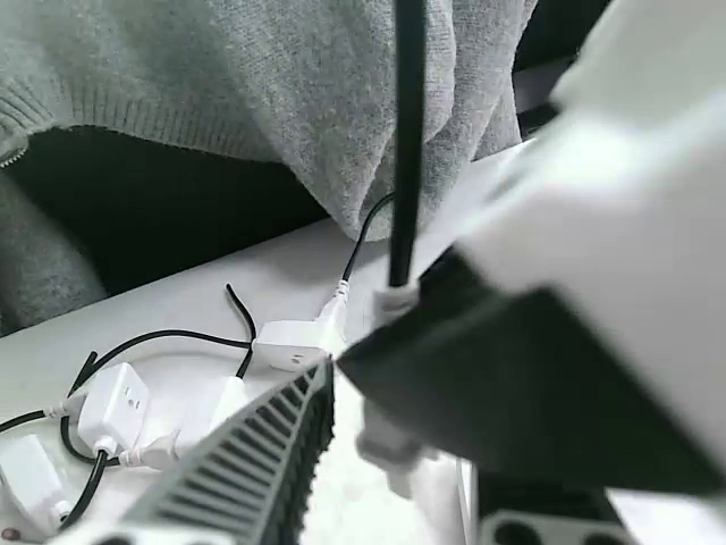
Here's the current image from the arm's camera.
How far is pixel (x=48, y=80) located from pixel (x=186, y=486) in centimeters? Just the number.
32.5

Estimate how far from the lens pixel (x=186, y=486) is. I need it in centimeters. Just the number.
8.8

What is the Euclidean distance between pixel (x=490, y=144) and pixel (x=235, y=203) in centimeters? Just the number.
21.1

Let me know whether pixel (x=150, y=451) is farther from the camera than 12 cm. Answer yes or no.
Yes.

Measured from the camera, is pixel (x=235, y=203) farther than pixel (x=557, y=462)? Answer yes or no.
Yes.

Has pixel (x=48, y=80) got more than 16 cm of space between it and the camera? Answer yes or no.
Yes.

